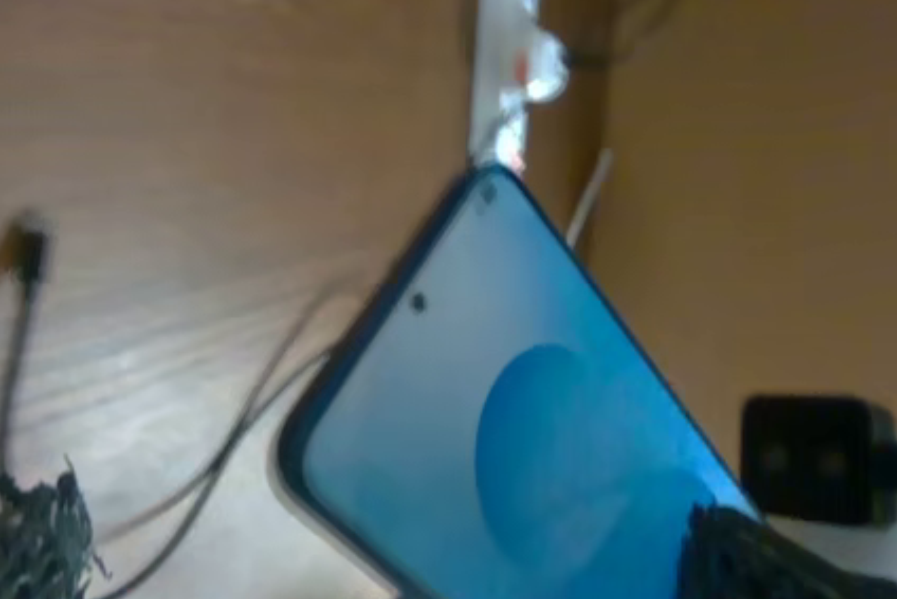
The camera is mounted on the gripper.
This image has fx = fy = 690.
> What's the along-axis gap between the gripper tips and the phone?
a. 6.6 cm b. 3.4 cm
b
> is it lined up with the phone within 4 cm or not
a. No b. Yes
b
